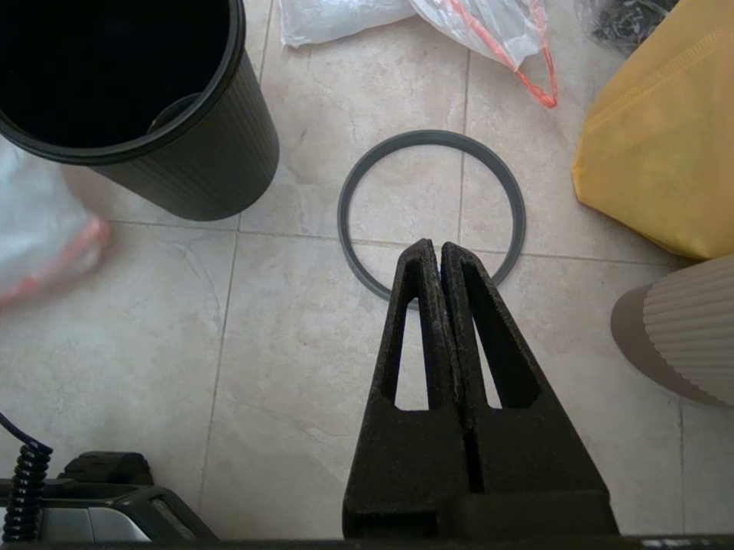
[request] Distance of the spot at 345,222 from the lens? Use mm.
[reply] 677 millimetres or so.
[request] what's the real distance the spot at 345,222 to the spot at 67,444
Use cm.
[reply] Somewhere around 46.3 centimetres.
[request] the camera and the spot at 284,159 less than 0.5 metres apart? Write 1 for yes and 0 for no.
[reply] 0
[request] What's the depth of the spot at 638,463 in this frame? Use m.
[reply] About 0.602 metres.
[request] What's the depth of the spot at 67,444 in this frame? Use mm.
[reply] Somewhere near 651 millimetres.
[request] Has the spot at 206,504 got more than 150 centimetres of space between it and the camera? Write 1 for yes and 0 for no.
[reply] 0
